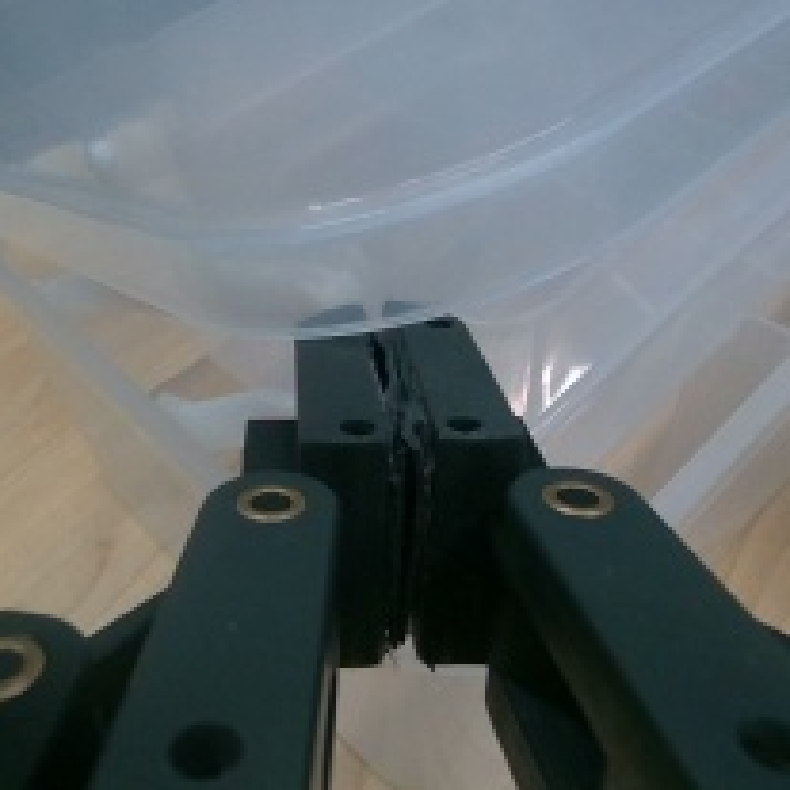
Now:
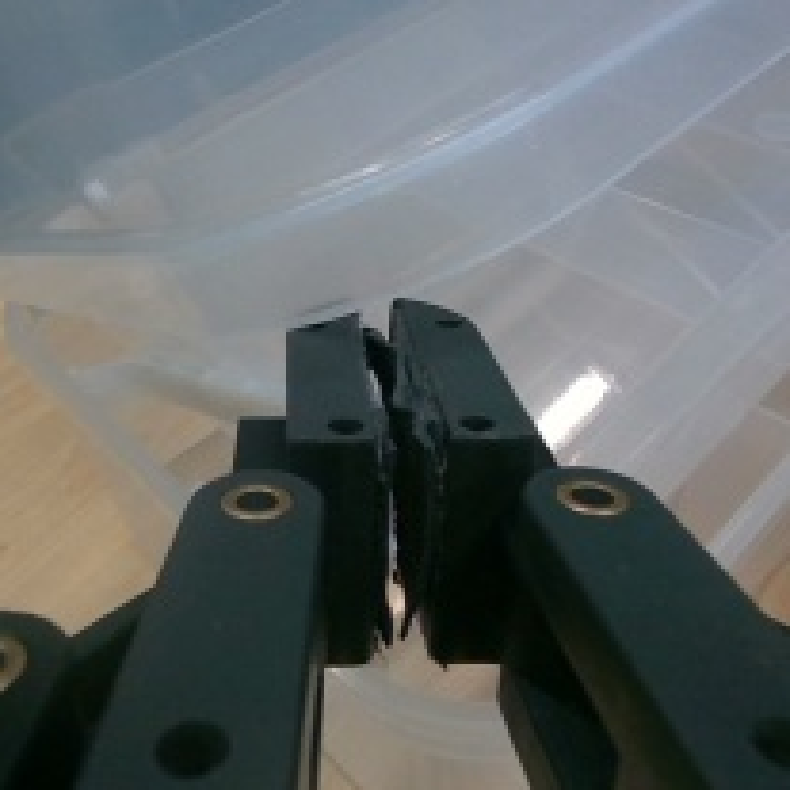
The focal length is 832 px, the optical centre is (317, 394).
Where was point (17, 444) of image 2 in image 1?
out of view
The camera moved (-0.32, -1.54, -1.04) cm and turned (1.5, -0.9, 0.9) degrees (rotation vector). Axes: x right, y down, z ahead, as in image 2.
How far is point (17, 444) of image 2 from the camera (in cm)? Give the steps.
In image 1: out of view, so can't triangulate
Estimated depth ≈ 33.2 cm
